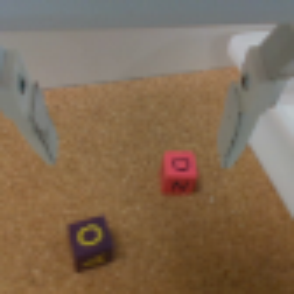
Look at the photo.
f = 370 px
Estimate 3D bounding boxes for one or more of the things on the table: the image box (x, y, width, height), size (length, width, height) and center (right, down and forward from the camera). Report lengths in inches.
purple letter cube: [70, 217, 42, 56], [1.4, 1.4, 1.4], [-2.1, 3.8, 14.1] in
red letter cube: [161, 150, 39, 46], [2.1, 1.5, 1.5], [1.6, 1.2, 16.6] in

